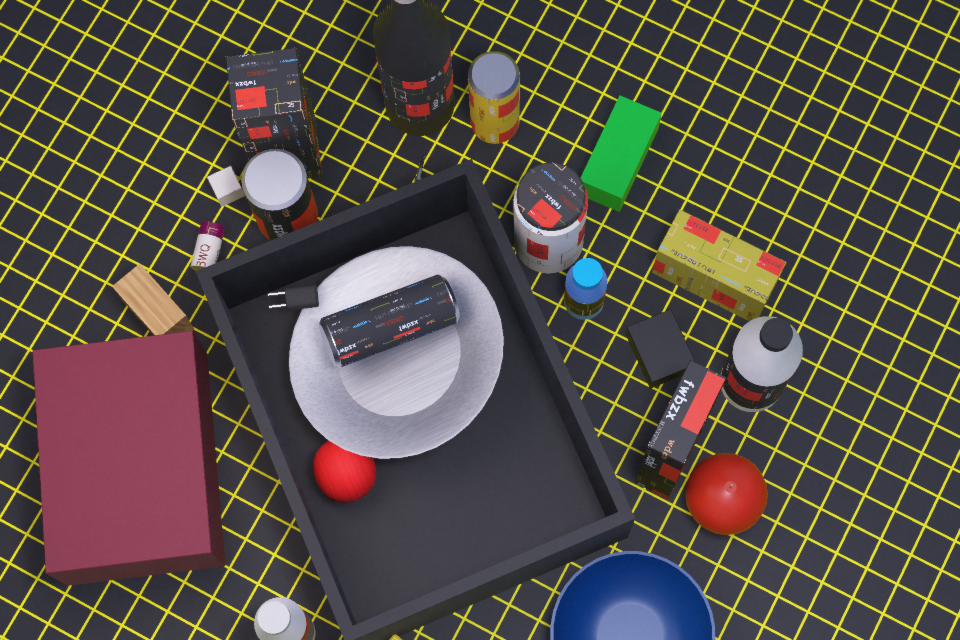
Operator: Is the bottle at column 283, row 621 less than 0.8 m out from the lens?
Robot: no
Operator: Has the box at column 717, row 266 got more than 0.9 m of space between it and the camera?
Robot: yes
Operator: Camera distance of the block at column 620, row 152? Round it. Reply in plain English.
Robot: Approximately 2.0 m.
